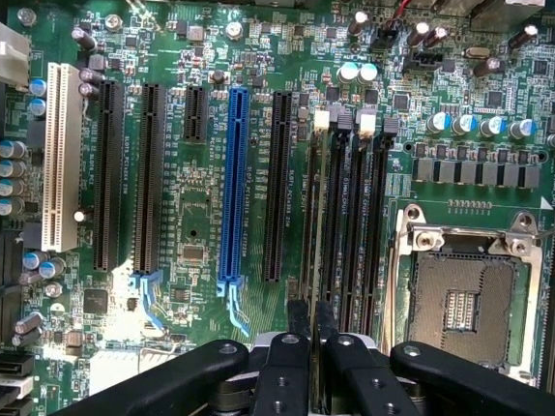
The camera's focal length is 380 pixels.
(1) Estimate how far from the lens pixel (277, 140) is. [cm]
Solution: 18.1
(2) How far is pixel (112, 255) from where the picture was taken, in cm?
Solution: 18.3
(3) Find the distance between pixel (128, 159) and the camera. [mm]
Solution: 185
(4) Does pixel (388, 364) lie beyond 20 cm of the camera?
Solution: No.
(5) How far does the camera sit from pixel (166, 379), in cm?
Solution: 8.9
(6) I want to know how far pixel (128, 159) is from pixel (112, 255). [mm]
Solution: 47
